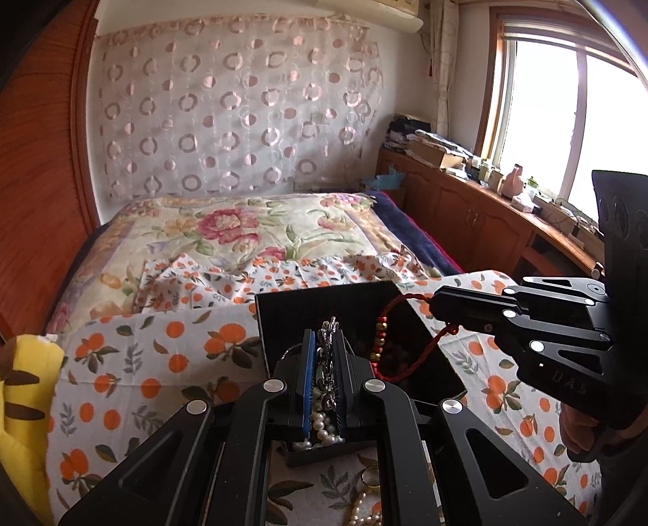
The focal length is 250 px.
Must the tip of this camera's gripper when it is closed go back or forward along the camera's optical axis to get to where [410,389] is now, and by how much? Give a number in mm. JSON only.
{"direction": "forward", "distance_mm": 57}

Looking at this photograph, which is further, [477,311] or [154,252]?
[154,252]

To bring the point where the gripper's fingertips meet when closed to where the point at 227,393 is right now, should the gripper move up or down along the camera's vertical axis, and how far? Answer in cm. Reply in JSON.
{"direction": "down", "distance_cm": 6.2}

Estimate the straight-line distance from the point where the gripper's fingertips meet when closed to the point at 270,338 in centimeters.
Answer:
9.2

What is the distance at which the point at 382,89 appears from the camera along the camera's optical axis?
1.633 m

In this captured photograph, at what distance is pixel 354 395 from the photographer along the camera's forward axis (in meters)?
0.077

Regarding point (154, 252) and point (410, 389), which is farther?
point (154, 252)

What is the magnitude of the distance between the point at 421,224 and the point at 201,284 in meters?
1.575

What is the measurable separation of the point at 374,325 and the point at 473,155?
1944mm

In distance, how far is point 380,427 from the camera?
0.064 meters

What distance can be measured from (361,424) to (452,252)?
164.1 centimetres

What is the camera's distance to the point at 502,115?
1.238 meters

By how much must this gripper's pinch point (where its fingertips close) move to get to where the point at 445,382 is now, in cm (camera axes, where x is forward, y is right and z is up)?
(2.6, 9.0, -4.4)

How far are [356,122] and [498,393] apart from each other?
208.8cm

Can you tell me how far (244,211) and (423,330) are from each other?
40.47 inches

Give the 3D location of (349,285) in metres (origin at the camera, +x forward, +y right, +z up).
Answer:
(0.216, 0.022, -0.009)

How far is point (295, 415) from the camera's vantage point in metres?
0.070

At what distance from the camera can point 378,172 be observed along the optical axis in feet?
6.794

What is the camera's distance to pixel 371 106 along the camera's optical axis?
170.1 cm

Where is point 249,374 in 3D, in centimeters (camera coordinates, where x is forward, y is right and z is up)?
(19.6, -6.4, -8.5)

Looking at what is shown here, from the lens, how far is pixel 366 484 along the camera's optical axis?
5.13 inches

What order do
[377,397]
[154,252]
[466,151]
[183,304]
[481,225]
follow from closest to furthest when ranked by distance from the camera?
[377,397] < [183,304] < [154,252] < [481,225] < [466,151]

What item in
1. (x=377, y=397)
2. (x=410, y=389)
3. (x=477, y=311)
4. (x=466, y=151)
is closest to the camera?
(x=377, y=397)

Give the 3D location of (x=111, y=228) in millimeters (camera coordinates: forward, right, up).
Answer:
(777, -926, 206)

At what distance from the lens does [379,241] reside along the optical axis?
985 mm

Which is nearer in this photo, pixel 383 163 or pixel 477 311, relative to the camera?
pixel 477 311

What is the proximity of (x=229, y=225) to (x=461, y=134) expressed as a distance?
6.156 feet
